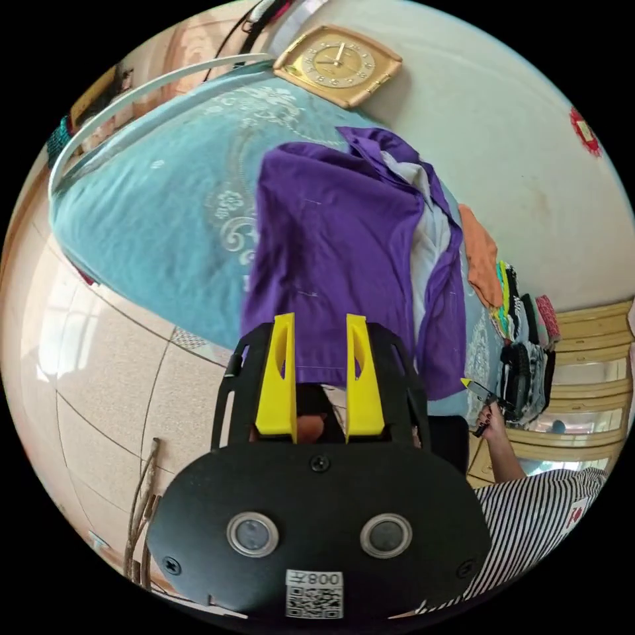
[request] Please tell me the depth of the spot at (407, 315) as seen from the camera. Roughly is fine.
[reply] About 34 centimetres
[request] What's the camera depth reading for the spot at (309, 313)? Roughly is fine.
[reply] About 25 centimetres
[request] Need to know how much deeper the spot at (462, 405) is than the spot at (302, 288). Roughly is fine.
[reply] About 24 centimetres
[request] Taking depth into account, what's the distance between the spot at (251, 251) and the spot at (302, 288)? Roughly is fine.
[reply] About 9 centimetres
